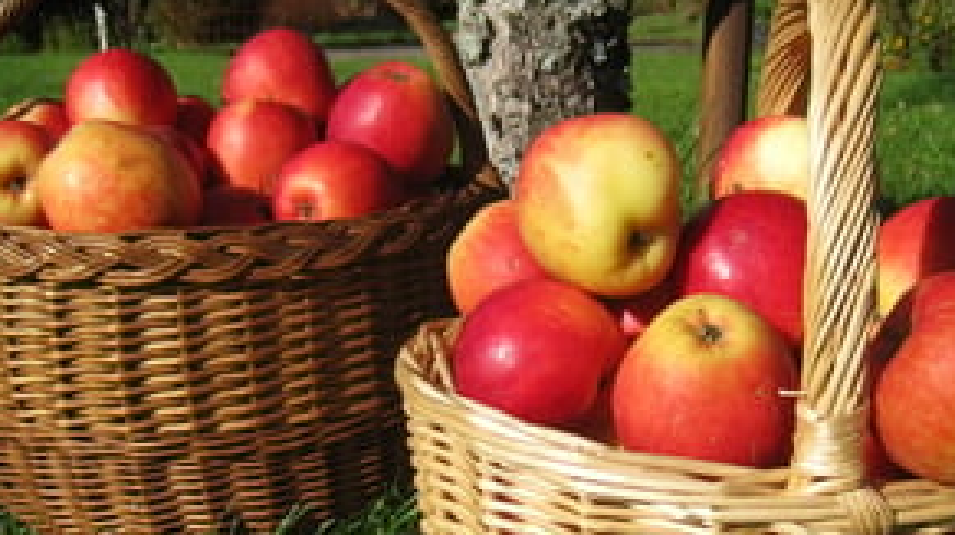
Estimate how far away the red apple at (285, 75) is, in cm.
84.5
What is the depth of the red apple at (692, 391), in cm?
50.0
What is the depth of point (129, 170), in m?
0.676
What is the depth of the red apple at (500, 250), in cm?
63.1
